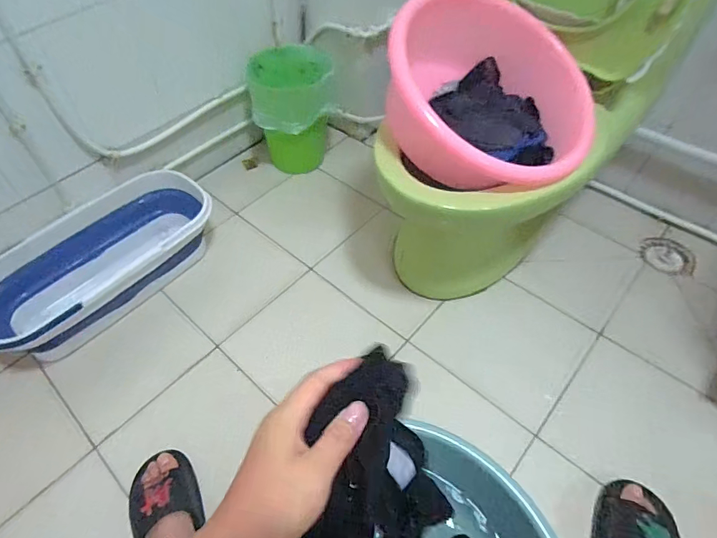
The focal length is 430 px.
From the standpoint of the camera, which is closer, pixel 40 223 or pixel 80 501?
pixel 80 501

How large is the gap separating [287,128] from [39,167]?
588mm

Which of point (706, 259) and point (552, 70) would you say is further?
point (706, 259)

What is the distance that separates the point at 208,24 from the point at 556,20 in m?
0.795

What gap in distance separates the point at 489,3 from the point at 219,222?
30.62 inches

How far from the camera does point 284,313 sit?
0.989m

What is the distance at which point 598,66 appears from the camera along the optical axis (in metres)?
0.806

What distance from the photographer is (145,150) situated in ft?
3.458

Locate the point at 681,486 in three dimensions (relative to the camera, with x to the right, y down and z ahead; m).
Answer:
(0.608, 0.415, 0.885)

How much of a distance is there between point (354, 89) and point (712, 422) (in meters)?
1.218

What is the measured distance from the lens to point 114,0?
2.870 ft

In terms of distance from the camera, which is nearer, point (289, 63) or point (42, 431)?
point (42, 431)

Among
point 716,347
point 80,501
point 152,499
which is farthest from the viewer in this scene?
point 716,347

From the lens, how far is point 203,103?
113.0cm

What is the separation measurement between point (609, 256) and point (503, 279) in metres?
0.297

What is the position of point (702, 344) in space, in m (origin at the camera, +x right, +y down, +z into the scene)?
(0.732, 0.163, 1.002)

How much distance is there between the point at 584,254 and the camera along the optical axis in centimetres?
116.6

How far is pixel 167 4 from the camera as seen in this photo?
965mm

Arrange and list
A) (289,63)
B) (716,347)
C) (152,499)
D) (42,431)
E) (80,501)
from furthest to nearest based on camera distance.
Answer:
(289,63) > (716,347) > (42,431) > (80,501) > (152,499)

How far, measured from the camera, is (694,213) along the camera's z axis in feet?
3.986

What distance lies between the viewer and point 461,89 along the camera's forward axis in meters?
0.844

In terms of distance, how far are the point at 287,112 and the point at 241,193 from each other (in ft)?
0.877

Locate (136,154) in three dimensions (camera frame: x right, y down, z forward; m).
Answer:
(-0.572, -0.294, 1.038)
